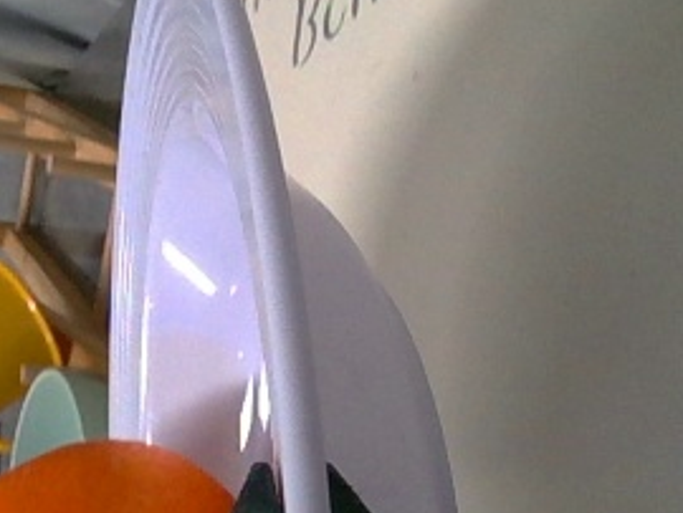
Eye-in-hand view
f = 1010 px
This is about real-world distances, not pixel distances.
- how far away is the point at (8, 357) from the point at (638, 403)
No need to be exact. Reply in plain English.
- A string stretched from the point at (638, 403) to the point at (8, 357) would measure 35 cm.
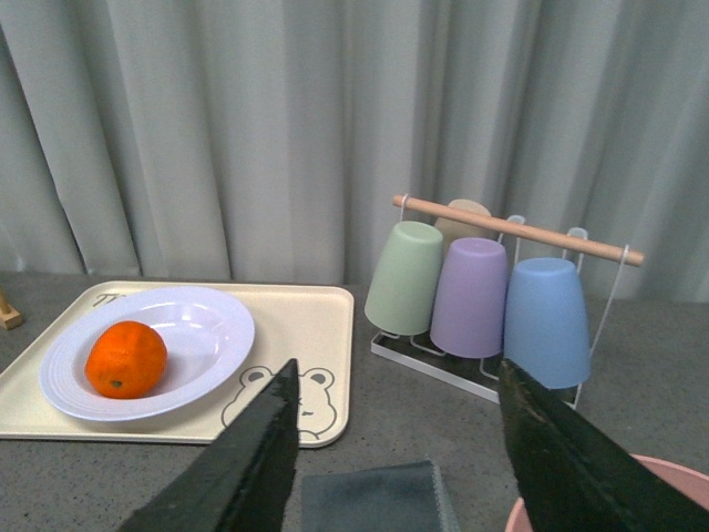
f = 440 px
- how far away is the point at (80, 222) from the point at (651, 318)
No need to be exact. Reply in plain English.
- A string stretched from the point at (651, 318) to the point at (80, 222) would measure 83 cm.
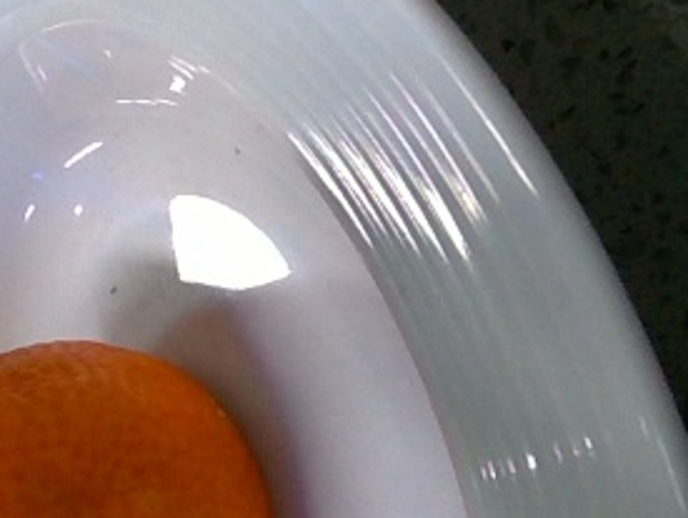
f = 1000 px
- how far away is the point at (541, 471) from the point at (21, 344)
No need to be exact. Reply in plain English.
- A string stretched from the point at (21, 344) to the point at (541, 471) would measure 15 cm.
